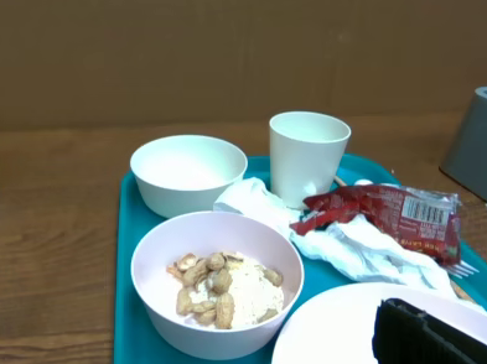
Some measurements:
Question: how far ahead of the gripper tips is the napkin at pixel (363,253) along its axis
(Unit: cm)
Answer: Approximately 19.2 centimetres.

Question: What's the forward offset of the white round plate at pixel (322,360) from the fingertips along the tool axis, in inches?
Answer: Approximately 4.3 inches.

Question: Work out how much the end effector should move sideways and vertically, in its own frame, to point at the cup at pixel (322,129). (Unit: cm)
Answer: Right by 14.3 centimetres, down by 7.2 centimetres.

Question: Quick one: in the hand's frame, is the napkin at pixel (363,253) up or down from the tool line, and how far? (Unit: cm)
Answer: Down by 13.0 centimetres.

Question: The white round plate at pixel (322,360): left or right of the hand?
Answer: Right.

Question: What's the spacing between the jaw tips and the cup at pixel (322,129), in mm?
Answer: Approximately 361 millimetres.

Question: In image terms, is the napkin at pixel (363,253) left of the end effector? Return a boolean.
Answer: False

